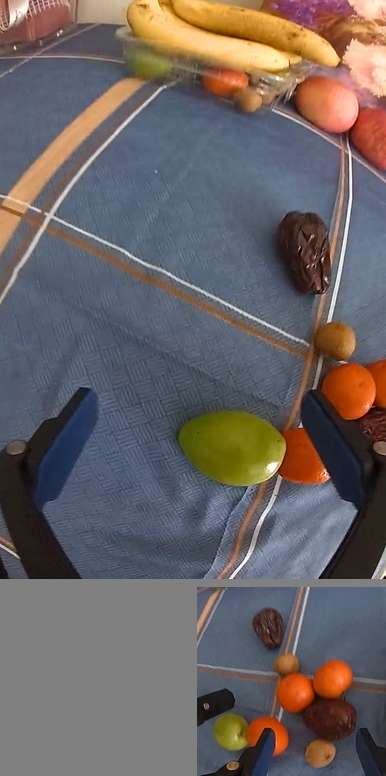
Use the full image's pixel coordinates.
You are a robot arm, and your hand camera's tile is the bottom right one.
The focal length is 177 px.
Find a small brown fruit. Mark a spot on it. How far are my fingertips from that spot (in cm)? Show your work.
Where the fingertips would meet: pixel (315, 735), depth ≈ 12.9 cm
Small brown fruit: pixel (319, 753), depth ≈ 13.8 cm
Ahead = object depth − fingertip depth = 13.8 − 12.9 = 0.9 cm
Right of the fingertips ≈ 0.4 cm
Down from the fingertips ≈ 1.9 cm
Total distance = √(ahead² + right² + down²) = √(0.9² + 0.4² + 1.9²) = 2.1 cm
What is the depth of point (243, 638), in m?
0.23
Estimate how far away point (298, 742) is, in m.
0.16
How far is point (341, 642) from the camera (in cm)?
18.1
